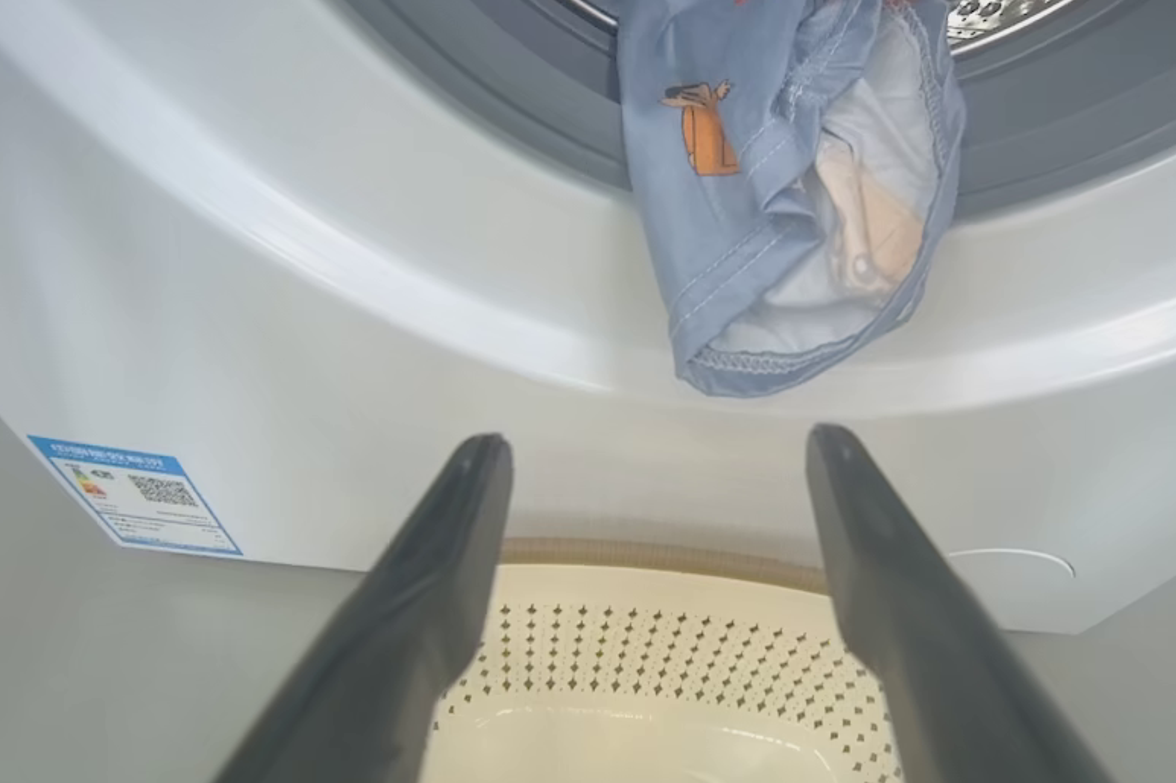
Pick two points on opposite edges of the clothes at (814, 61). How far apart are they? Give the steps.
Actual size ≈ 9.3 cm
Endpoints: (623, 136), (948, 10)
Size in pixels = sqrt((948 - 623)^2 + (136 - 10)^2) = 349 px
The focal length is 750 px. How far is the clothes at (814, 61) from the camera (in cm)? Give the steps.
Distance = focal length * actual size / size in pixels = 750 * 9.3 / 349 = 20.0 cm
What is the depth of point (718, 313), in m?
0.195
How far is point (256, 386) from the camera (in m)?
0.271
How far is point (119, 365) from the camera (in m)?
0.263
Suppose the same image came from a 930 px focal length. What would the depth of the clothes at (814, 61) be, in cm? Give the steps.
Distance = focal length * actual size / size in pixels = 930 * 9.3 / 349 = 24.8 cm
